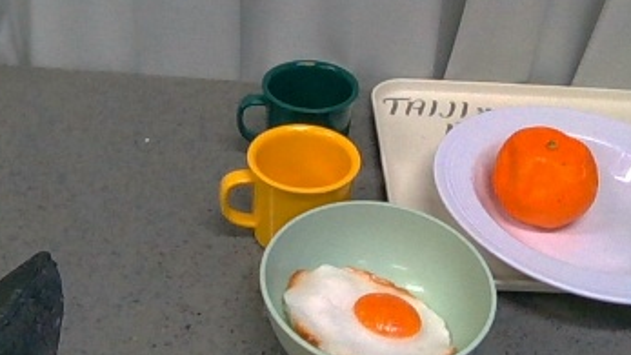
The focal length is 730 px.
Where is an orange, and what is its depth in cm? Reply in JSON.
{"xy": [544, 177], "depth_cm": 51.2}
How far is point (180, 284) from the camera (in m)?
0.478
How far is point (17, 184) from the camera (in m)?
0.565
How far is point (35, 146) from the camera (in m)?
0.608
